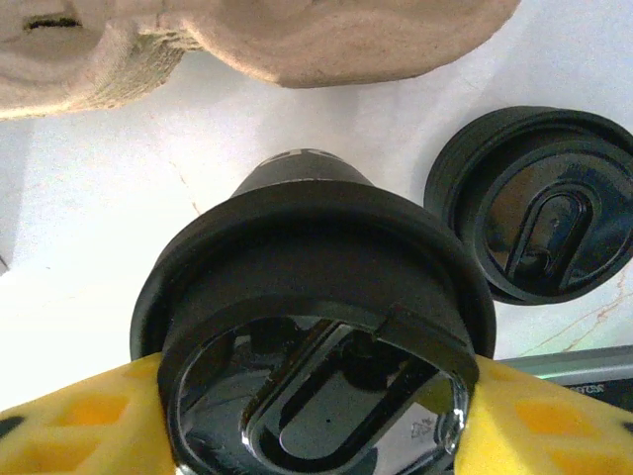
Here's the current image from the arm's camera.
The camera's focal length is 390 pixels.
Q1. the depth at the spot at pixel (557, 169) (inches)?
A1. 6.0 inches.

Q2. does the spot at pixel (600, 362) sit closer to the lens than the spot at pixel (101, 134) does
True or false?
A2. False.

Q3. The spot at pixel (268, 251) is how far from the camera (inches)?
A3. 3.1 inches.

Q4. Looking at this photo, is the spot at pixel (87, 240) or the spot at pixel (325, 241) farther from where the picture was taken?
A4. The spot at pixel (87, 240).

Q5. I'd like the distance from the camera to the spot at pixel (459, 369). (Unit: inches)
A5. 2.9 inches.

